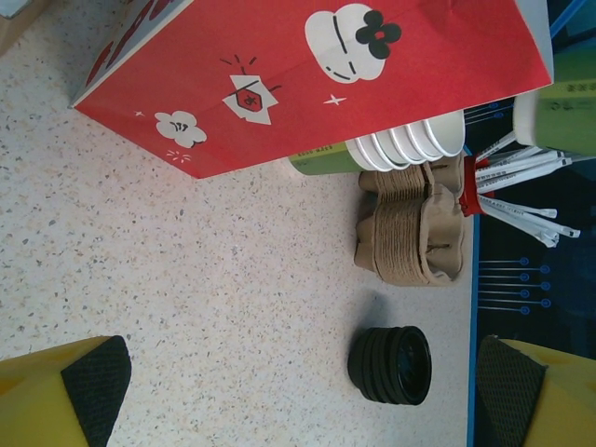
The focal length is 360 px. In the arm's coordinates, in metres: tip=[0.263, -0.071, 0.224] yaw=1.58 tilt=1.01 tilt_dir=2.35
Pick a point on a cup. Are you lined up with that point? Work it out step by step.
Cup: at (553, 115)
Where the gripper would land if it went straight down: (58, 309)
Gap right in the picture ≈ 0.224 m
Gap up in the picture ≈ 0.135 m
Picture right, in the arm's axes = (cos(yaw), sin(yaw)) = (cos(1.58), sin(1.58)) = (-0.009, 1.000)
Picture up, in the arm's axes = (-sin(yaw), cos(yaw)) = (-1.000, -0.009)
Move = gap right · picture right + gap up · picture up = 0.224 · (-0.009, 1.000) + 0.135 · (-1.000, -0.009) = (-0.137, 0.223) m
Goal = tip + move = (0.263, -0.071) + (-0.137, 0.223) = (0.126, 0.152) m
Distance to move = √((-0.137)² + 0.223²) = 0.262 m
Lined up (within 0.02 m)? 0.262 ≥ 0.02, so no
